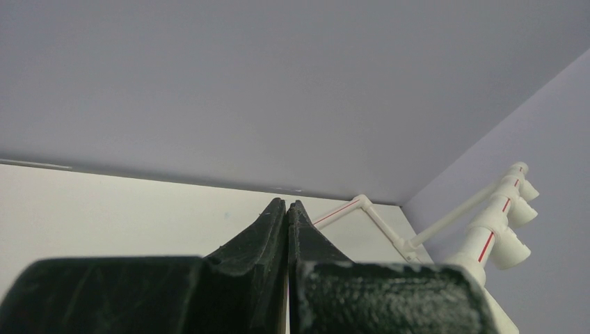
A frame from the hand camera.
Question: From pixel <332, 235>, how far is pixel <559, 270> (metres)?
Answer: I get 0.552 m.

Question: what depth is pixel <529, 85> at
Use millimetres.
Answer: About 770 mm.

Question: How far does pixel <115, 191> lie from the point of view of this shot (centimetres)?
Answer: I'd say 53.4 cm.

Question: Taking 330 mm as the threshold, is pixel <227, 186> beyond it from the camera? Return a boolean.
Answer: true

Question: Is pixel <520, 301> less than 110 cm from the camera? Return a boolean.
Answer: true

